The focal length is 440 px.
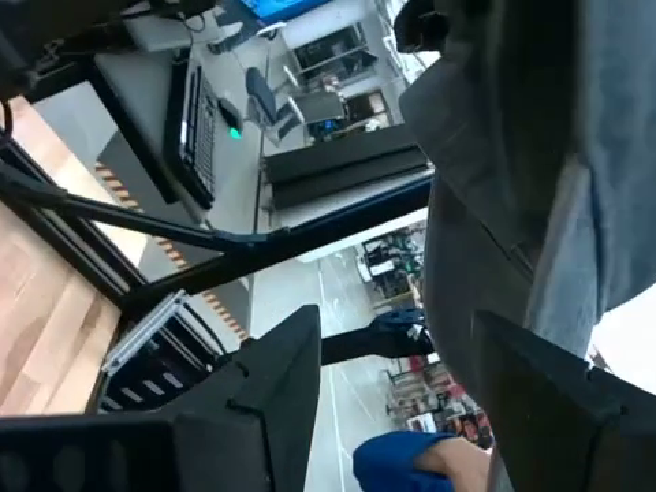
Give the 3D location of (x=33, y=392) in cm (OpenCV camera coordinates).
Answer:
(-33.7, 16.9, 52.9)

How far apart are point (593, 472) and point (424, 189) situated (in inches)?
22.29

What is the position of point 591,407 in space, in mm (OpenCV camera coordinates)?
(37, 23, 59)

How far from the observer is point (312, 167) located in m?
3.842

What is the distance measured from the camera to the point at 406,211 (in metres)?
0.621

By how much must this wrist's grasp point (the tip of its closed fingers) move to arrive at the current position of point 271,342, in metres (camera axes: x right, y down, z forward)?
(-0.029, -0.002, -0.024)

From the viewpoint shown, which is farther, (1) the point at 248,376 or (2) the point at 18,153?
(2) the point at 18,153

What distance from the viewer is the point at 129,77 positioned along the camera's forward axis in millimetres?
807

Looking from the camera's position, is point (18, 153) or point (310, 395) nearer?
point (310, 395)

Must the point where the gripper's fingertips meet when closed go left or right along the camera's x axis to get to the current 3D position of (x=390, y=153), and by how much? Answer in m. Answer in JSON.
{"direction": "right", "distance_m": 0.538}

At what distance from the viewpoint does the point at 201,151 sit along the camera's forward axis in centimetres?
92.7

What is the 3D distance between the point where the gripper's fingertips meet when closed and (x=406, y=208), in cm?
52.3

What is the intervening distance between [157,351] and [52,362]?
0.222m

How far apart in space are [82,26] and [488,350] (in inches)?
19.52

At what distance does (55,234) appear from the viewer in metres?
0.626

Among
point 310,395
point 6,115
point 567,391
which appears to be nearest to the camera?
point 567,391

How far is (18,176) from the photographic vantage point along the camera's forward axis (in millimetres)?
579

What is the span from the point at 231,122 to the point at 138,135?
44.7 centimetres

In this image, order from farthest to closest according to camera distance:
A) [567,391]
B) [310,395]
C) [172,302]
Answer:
[172,302] > [310,395] > [567,391]

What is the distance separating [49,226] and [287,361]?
25.77 inches

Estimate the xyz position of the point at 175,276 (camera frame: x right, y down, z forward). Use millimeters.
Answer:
(-235, 48, 706)

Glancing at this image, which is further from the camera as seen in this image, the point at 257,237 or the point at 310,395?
the point at 257,237

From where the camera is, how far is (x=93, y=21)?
440mm

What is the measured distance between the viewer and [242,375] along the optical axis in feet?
0.234

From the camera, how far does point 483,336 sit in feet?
0.317

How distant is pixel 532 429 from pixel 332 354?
2.482ft

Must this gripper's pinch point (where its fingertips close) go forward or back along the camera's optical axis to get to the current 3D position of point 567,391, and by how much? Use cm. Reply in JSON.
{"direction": "back", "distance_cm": 4.4}
